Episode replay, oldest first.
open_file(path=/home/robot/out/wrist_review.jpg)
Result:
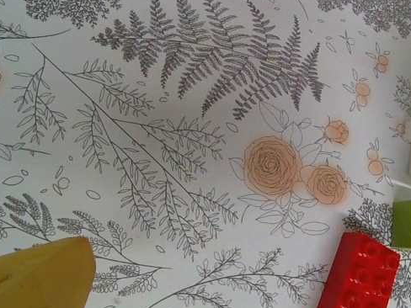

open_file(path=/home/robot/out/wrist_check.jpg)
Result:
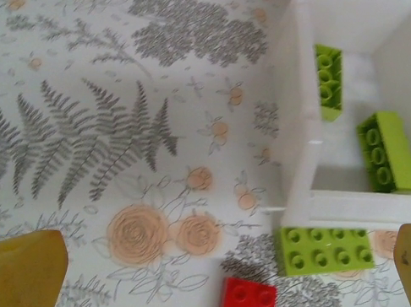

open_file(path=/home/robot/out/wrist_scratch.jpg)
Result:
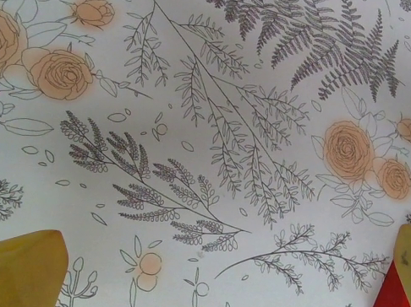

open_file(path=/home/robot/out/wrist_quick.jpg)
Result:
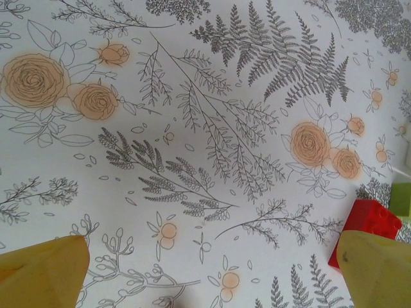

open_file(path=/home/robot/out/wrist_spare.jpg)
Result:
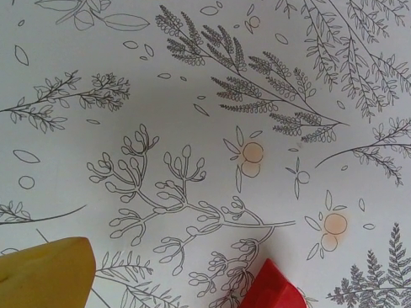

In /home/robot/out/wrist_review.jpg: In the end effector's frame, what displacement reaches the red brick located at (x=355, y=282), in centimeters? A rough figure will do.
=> 6 to the right / 9 down / 6 forward
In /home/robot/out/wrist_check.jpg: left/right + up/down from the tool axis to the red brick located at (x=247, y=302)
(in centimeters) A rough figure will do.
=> 1 to the right / 11 down
